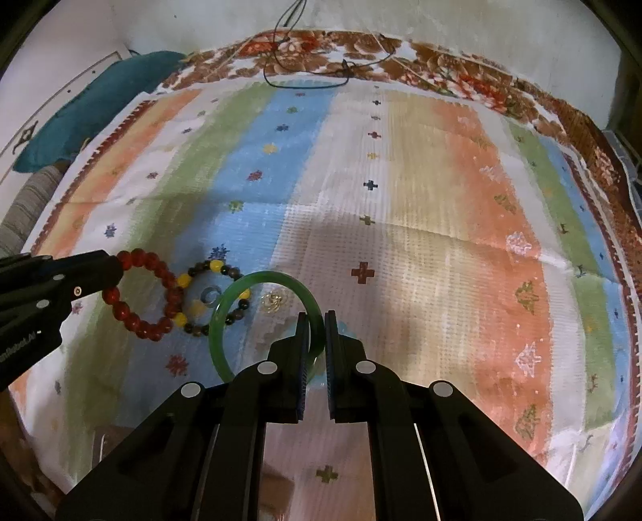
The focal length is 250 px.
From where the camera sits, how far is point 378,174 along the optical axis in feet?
0.904

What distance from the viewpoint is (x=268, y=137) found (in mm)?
326

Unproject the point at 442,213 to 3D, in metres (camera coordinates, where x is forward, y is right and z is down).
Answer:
(0.244, 0.135, -0.053)

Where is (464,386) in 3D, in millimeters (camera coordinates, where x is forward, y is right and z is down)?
(160, 119, 103)

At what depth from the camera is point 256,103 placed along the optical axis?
389 mm

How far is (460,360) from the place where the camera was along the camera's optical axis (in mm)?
172

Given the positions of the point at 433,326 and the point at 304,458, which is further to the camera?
the point at 433,326

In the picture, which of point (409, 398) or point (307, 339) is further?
point (307, 339)

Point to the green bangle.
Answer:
(241,289)

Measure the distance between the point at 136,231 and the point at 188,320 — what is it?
15.3 cm

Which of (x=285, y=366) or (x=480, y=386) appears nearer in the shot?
(x=285, y=366)

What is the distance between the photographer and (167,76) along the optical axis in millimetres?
533

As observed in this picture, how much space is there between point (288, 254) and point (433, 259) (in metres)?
0.136

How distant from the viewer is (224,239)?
9.37 inches

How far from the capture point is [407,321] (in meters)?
0.190

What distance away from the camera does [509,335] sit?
0.582 ft

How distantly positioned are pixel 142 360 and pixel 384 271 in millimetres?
240

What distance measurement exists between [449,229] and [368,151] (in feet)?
0.488
